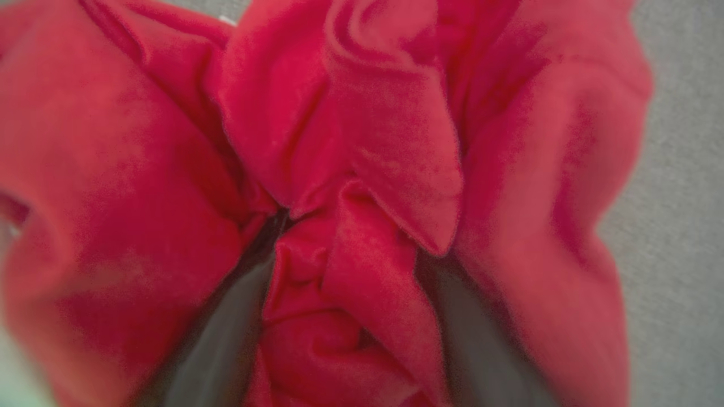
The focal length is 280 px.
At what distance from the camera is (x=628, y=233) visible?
105 mm

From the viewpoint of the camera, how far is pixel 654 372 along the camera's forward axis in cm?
10.6

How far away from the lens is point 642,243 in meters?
0.10

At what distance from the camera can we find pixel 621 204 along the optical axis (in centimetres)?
10.5

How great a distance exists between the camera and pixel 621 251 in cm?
10.6

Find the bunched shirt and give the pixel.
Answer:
(368, 141)

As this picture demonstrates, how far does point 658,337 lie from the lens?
10.6 centimetres

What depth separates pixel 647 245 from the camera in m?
0.10

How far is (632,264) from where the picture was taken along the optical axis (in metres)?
0.10
